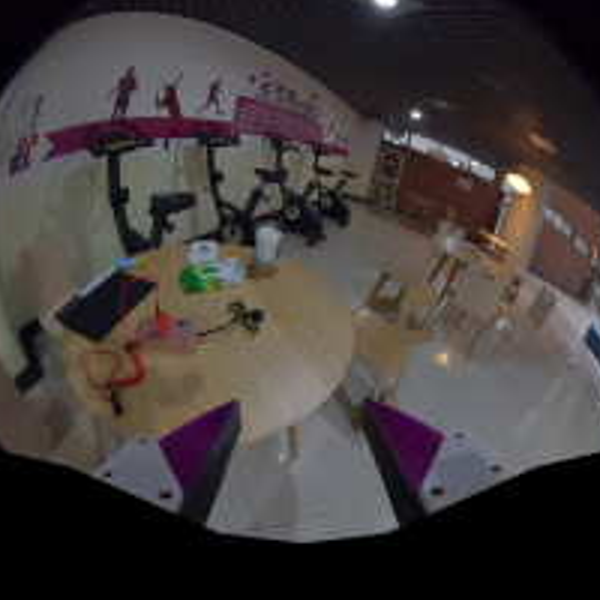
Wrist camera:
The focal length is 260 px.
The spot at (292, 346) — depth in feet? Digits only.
2.1

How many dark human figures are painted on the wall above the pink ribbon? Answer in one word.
Three

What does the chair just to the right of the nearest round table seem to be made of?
Light-coloured wood

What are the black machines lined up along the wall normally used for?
They are normally used for pedalling in place to get exercise.

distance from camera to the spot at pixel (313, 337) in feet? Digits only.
2.3

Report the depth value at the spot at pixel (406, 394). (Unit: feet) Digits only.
5.3

